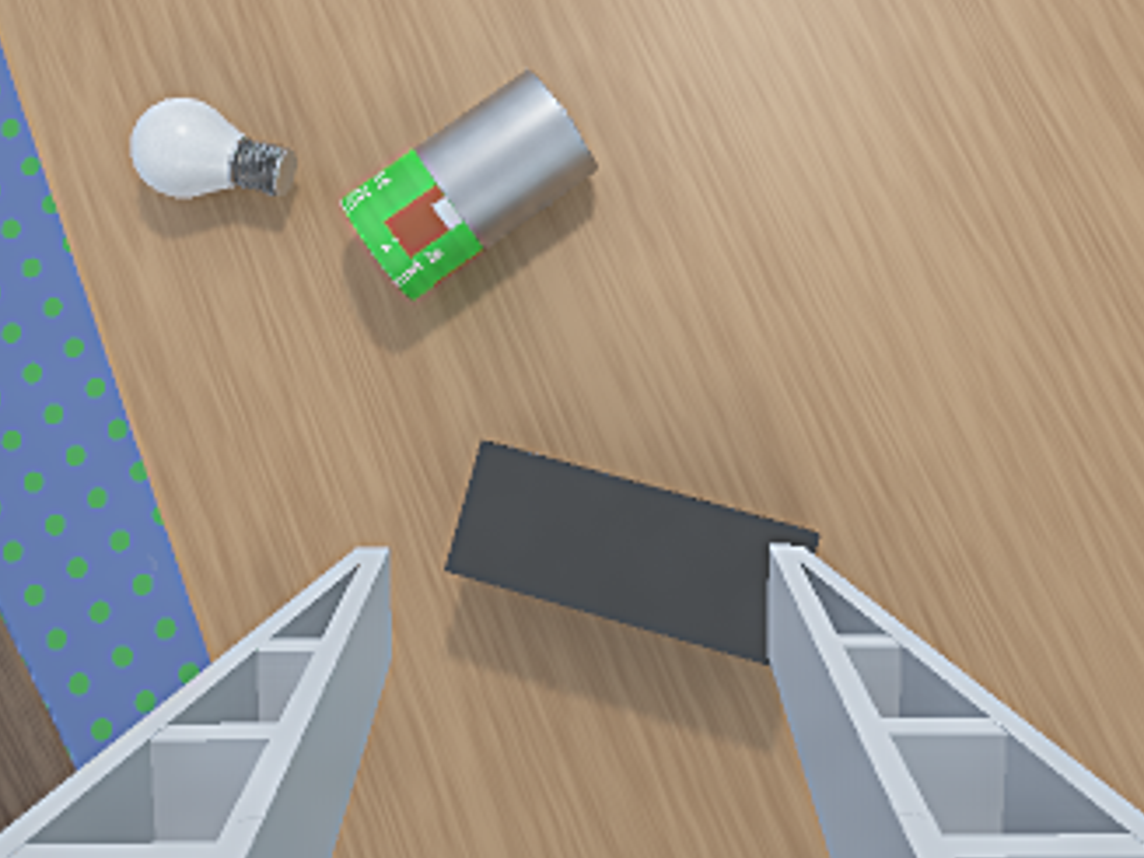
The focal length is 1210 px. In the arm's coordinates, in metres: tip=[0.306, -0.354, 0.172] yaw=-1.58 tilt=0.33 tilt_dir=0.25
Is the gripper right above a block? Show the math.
Block: pixel (620, 548)
Where the gripper would land: (631, 545)
Gap right in the image ≈ -0.003 m
Gap up in the image ≈ 0.000 m
Image right, in the arm's axes = (cos(yaw), sin(yaw)) = (cos(-1.58), sin(-1.58)) = (-0.009, -1.000)
Image up, in the arm's axes = (-sin(yaw), cos(yaw)) = (1.000, -0.009)
Move = gap right × image right + gap up × image up = -0.003 × (-0.009, -1.000) + 0.000 × (1.000, -0.009) = (0.000, 0.003) m
Goal = tip + move = (0.306, -0.354) + (0.000, 0.003) = (0.306, -0.351) m
Distance to move = √(0.000² + 0.003²) = 0.003 m
Lined up (within 0.02 m)? 0.003 < 0.02, so yes
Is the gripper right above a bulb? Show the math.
Bulb: pixel (204, 152)
Where the gripper would land: (631, 545)
Gap right in the image ≈ -0.114 m
Gap up in the image ≈ 0.103 m
Image right, in the arm's axes = (cos(yaw), sin(yaw)) = (cos(-1.58), sin(-1.58)) = (-0.009, -1.000)
Image up, in the arm's axes = (-sin(yaw), cos(yaw)) = (1.000, -0.009)
Move = gap right × image right + gap up × image up = -0.114 × (-0.009, -1.000) + 0.103 × (1.000, -0.009) = (0.104, 0.113) m
Goal = tip + move = (0.306, -0.354) + (0.104, 0.113) = (0.410, -0.241) m
Distance to move = √(0.104² + 0.113²) = 0.154 m
Lined up (within 0.02 m)? 0.154 ≥ 0.02, so no
